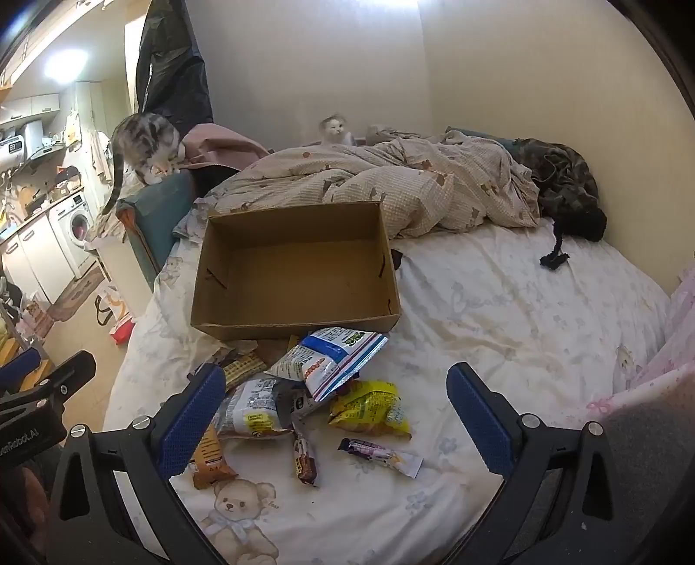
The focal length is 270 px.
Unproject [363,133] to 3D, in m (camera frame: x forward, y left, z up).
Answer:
(1.589, -0.183, 1.051)

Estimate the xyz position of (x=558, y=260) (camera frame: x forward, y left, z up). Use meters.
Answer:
(0.473, -0.528, 0.069)

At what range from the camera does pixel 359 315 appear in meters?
0.417

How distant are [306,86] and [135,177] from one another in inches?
46.85

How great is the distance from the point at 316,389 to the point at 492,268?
1.408 ft

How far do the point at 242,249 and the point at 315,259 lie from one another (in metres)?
0.140

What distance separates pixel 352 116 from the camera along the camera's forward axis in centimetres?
151.3

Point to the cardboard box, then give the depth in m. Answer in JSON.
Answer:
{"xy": [296, 274], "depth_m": 0.451}

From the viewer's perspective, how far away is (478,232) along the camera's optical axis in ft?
1.992

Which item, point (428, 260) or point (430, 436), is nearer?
point (430, 436)

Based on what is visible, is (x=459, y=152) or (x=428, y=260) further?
(x=459, y=152)

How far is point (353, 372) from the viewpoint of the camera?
25.2cm

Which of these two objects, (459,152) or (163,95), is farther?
(163,95)

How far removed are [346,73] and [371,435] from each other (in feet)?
6.191

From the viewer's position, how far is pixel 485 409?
72 millimetres

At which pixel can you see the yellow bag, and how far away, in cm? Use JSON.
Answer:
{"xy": [369, 409], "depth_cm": 24.6}

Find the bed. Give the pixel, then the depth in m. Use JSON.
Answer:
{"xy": [500, 313], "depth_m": 0.371}

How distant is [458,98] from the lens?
1237 mm

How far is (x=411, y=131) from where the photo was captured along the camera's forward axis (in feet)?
5.300

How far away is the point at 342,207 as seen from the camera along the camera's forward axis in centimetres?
39.2
